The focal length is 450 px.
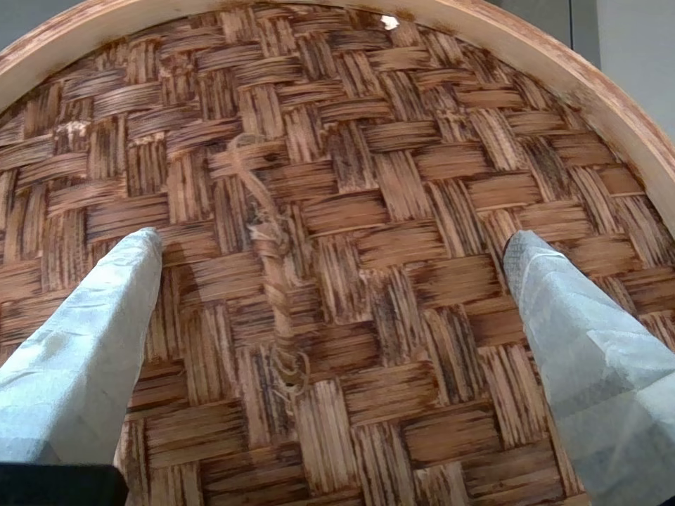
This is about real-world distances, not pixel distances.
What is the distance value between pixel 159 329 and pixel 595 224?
0.131 m

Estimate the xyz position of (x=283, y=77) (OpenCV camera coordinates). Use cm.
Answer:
(-1.9, -6.1, 15.6)

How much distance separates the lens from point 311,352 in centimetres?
11.8

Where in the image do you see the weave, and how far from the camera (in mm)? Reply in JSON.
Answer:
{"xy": [406, 176], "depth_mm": 141}

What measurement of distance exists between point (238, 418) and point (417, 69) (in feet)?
0.423

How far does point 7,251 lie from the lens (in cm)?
12.7

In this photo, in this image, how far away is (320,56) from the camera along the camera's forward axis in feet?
0.531

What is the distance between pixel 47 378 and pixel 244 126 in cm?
10.0

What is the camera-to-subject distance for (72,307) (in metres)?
0.085

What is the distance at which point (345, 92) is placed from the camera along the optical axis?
0.155 metres

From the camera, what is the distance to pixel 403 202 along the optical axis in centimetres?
13.7

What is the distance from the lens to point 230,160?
140 millimetres

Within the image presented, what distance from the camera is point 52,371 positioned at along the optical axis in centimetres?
7.0

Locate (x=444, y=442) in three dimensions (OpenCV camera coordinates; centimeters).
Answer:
(2.6, 4.6, 11.3)

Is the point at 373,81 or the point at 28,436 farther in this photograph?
the point at 373,81

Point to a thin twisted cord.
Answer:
(273, 246)

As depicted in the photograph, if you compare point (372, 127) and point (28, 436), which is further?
point (372, 127)
